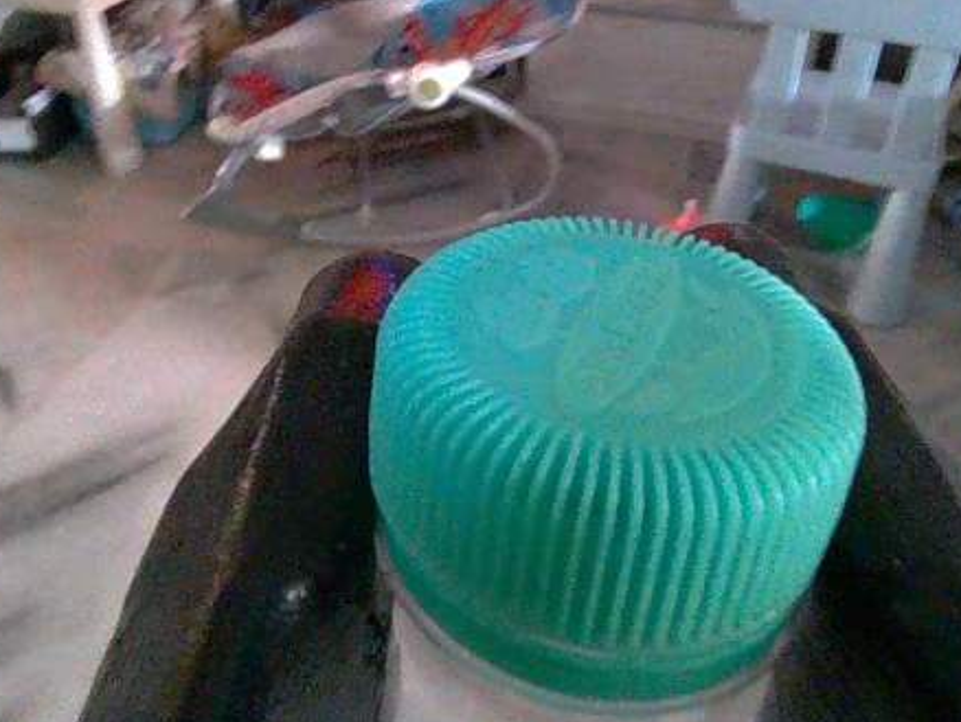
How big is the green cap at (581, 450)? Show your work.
Actual span ≈ 3.3 cm
Edges: (376, 382), (830, 534)
Span in pixels = sqrt((830 - 376)^2 + (534 - 382)^2) = 479 px
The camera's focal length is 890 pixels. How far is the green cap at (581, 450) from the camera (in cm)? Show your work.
Distance from the camera = focal length * actual span / span in pixels = 890 * 3.3 / 479 = 6.1 cm
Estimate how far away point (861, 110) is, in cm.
118.0
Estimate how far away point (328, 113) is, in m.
1.407
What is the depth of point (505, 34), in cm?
149.7
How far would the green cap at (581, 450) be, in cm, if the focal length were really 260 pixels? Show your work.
Distance from the camera = focal length * actual span / span in pixels = 260 * 3.3 / 479 = 1.8 cm
